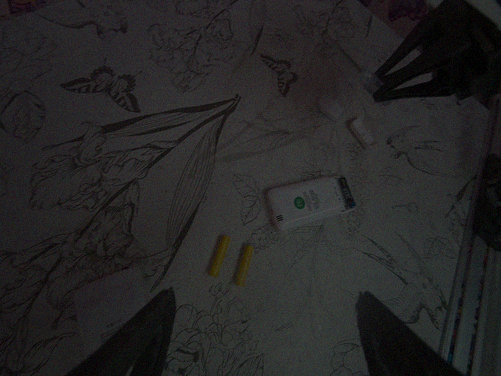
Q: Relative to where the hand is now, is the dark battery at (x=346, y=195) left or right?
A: I'd say right.
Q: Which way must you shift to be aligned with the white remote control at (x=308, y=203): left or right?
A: It's right for the white remote control at (x=308, y=203).
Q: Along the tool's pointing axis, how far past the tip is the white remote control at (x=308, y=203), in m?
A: 0.181 meters along the approach axis.
